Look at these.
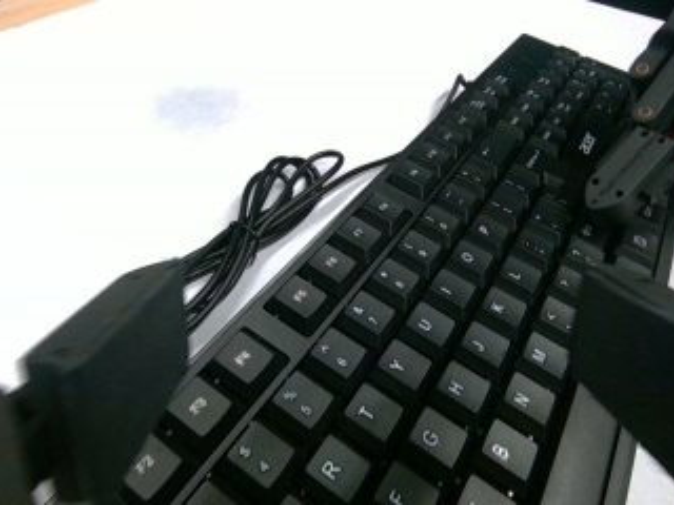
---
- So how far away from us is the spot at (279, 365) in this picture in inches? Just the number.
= 6
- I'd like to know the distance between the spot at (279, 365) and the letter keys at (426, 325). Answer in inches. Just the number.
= 2
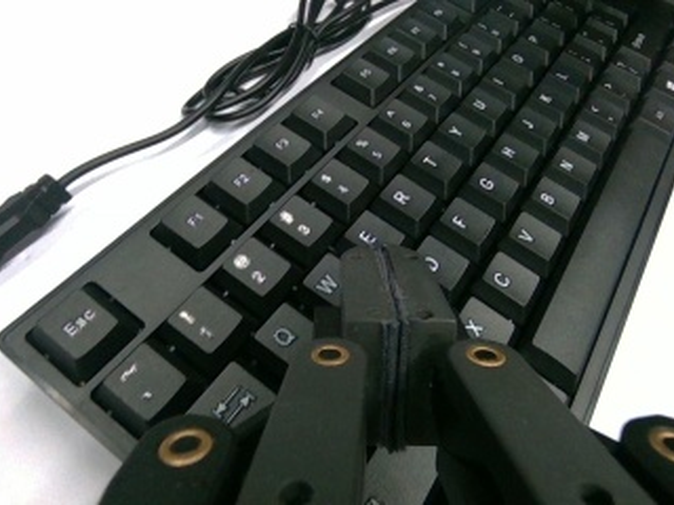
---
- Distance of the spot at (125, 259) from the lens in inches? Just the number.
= 5
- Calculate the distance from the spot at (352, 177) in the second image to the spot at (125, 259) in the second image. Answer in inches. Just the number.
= 3
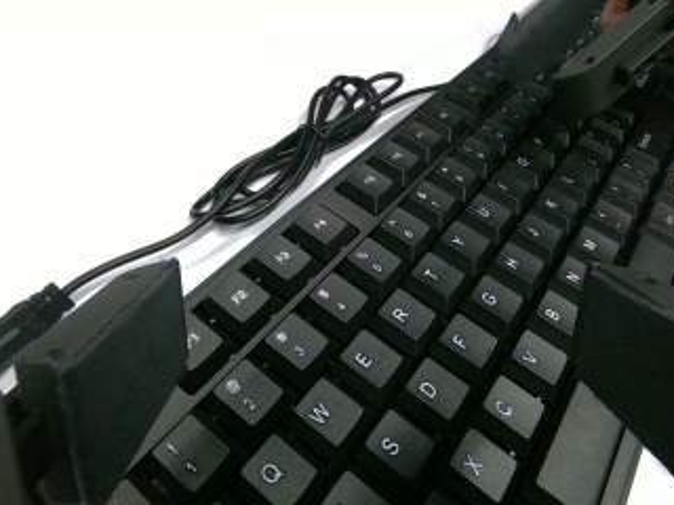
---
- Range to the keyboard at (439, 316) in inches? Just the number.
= 6
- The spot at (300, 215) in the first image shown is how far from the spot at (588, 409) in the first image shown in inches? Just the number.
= 5
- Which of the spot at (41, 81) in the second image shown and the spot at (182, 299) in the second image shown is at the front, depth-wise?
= spot at (182, 299) in the second image shown
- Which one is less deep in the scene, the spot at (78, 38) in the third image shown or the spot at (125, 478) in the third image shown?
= spot at (125, 478) in the third image shown
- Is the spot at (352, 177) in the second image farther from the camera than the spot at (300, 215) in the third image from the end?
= no
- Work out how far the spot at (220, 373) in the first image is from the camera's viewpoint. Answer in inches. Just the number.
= 5
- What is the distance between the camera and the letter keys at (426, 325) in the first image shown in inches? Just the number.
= 6
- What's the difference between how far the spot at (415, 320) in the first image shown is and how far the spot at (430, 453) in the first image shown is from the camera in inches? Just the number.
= 1
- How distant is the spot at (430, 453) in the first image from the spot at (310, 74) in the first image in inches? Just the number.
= 10
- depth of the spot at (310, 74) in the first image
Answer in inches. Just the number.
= 12
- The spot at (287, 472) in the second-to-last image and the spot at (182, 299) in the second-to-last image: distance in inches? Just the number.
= 3
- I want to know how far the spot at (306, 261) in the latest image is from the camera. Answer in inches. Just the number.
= 6
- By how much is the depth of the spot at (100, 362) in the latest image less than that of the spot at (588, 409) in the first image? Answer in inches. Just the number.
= 3
